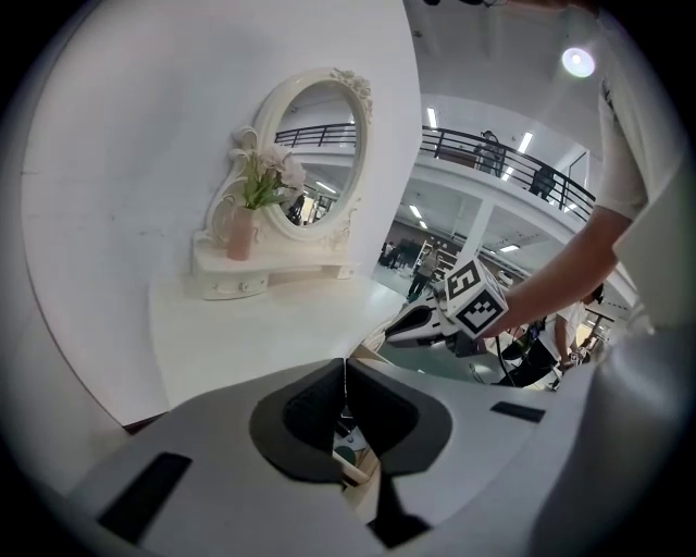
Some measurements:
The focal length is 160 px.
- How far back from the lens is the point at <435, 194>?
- Somewhere near 331.4 centimeters.
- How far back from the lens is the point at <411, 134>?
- Somewhere near 94.9 centimeters.
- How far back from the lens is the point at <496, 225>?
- Somewhere near 297.4 centimeters.
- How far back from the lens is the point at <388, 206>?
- Somewhere near 117.3 centimeters.
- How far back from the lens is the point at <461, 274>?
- Somewhere near 21.5 centimeters.
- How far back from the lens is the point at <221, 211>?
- Somewhere near 34.1 centimeters.
